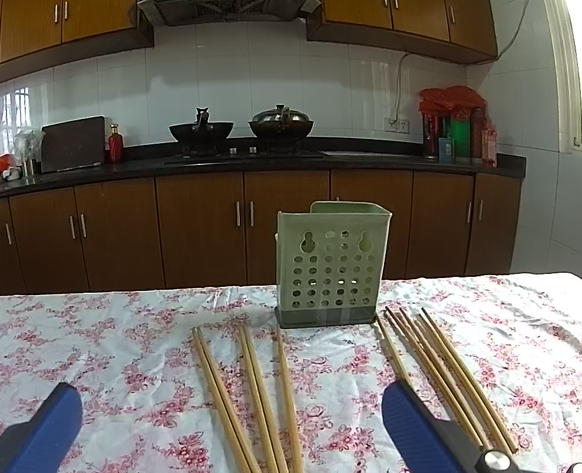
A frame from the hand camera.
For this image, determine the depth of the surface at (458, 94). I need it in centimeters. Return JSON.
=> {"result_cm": 199.2}
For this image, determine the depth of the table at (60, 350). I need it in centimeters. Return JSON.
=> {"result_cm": 34.9}
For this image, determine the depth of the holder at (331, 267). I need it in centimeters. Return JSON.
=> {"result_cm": 42.2}
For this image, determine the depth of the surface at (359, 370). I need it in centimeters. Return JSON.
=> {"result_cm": 35.1}
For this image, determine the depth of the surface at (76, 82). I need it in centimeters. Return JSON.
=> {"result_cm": 176.9}
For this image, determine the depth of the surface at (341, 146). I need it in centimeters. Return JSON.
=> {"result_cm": 212.0}
